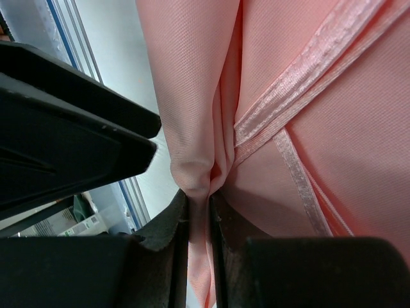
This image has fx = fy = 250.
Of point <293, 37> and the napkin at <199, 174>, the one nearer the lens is point <293, 37>.
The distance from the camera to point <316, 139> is 0.081 m.
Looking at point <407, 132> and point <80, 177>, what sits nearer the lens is point <407, 132>.
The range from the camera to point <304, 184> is 0.092 m.
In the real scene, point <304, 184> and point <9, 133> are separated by 0.101 m, point to point.
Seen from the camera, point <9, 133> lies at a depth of 0.079 m.
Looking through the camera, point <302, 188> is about 0.094 m away.
